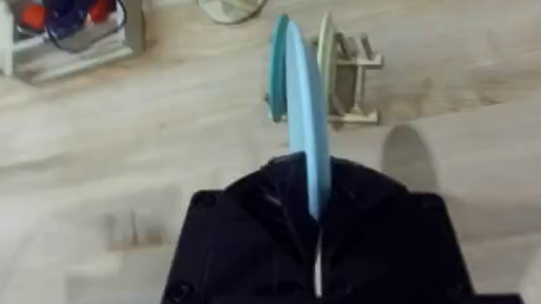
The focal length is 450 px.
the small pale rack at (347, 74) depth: 51.7 cm.
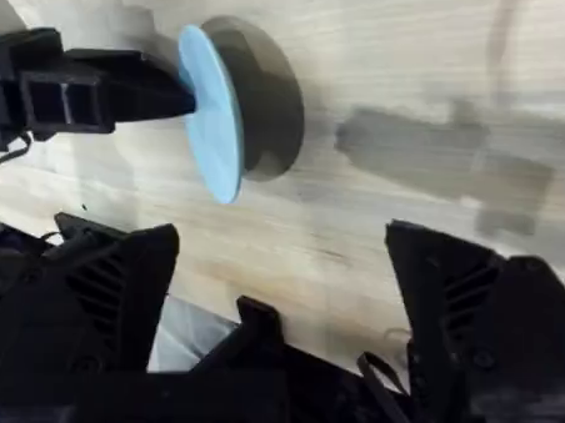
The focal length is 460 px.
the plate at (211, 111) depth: 29.4 cm.
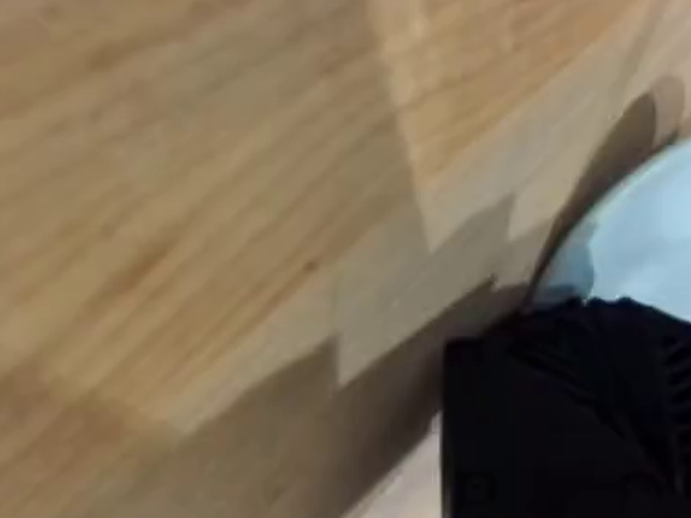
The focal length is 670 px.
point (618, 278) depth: 19.4 cm.
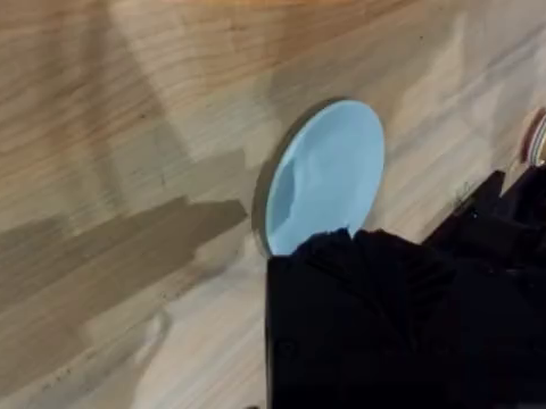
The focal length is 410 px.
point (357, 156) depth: 27.7 cm.
